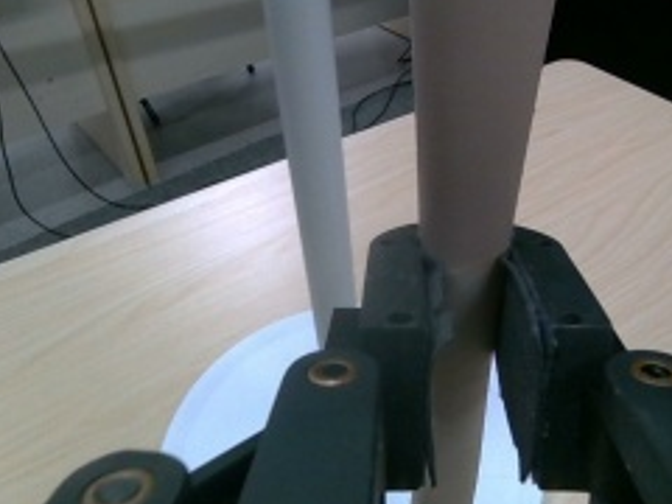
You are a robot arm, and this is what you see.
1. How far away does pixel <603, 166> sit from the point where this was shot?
about 0.529 m
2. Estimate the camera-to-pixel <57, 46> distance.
about 1.328 m
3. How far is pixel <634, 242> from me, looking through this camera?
about 0.452 m
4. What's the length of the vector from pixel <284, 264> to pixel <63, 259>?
about 0.166 m
